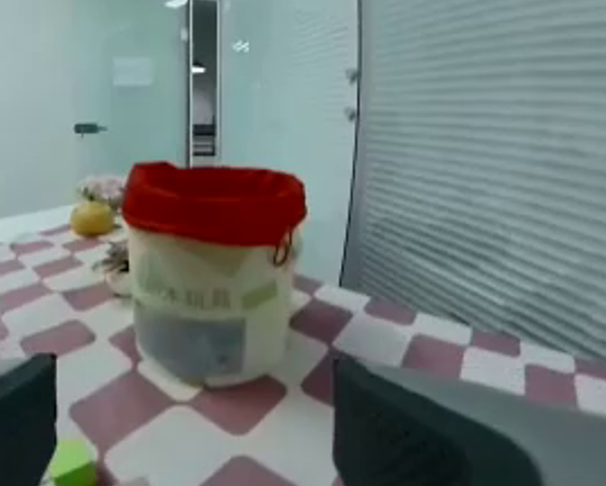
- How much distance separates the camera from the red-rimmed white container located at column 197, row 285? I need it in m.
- About 0.269 meters.
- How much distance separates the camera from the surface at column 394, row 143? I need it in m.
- About 0.773 meters.
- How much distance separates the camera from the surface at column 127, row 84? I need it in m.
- About 2.078 meters.
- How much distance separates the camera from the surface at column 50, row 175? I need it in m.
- About 2.007 meters.
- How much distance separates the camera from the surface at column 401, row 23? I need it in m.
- About 0.677 meters.
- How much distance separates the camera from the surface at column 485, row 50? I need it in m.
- About 0.545 meters.
